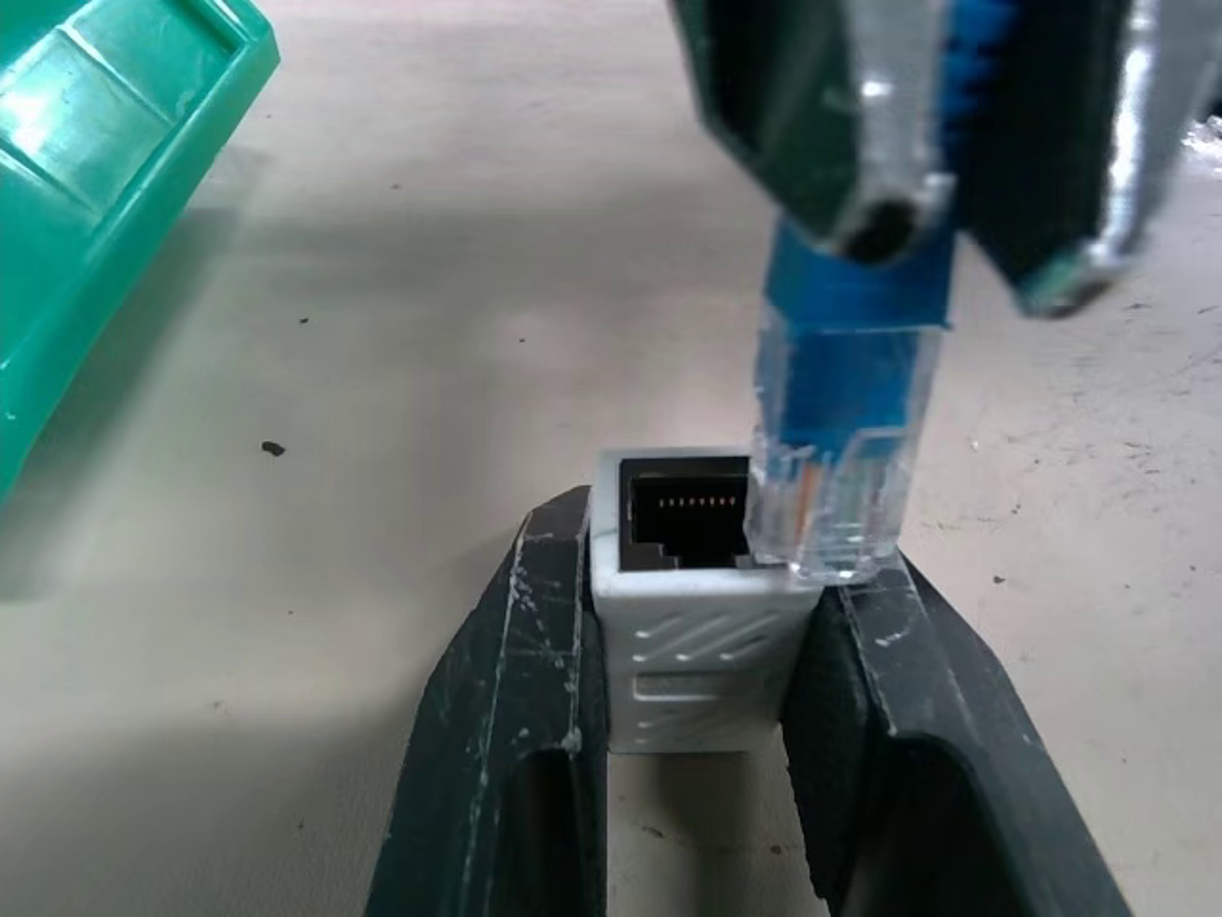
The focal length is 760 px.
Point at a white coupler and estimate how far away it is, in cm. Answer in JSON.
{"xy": [695, 610], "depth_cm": 6.9}
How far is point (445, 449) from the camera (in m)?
0.119
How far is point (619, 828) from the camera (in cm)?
8.4
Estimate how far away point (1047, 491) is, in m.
0.117
